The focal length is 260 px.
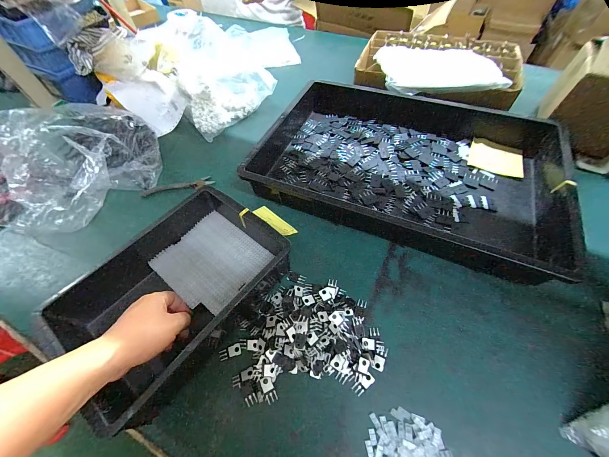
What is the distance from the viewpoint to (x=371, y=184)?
20.94 inches

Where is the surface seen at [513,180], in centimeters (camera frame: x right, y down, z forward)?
(44.8, -10.3, 55.1)

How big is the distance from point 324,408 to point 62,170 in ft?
1.910

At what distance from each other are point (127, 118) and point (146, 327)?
1.750ft

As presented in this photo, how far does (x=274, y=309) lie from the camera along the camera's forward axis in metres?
0.390

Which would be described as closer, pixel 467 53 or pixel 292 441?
pixel 292 441

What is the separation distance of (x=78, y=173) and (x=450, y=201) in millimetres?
703

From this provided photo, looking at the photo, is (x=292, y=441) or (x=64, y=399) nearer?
(x=64, y=399)

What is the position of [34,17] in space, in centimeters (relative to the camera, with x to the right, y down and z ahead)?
(-65.5, -51.3, 62.3)

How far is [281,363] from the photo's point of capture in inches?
13.82

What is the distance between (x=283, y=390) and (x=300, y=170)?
404 mm

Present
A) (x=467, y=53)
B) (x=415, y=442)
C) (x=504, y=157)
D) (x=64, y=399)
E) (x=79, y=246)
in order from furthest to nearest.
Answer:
(x=467, y=53) → (x=504, y=157) → (x=79, y=246) → (x=415, y=442) → (x=64, y=399)

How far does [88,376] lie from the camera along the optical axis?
9.59 inches

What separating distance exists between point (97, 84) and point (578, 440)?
1.247 m

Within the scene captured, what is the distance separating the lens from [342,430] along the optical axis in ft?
1.056

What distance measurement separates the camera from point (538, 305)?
0.401 metres

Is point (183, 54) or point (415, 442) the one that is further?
point (183, 54)

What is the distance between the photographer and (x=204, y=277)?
1.328 ft

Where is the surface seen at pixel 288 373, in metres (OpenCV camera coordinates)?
(-0.021, 0.197, 0.348)

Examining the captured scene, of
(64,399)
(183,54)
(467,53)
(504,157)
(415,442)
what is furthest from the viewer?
(183,54)

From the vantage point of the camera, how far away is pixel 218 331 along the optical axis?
0.383 metres

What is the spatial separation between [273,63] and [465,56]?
23.10 inches

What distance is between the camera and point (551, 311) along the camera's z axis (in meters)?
0.390
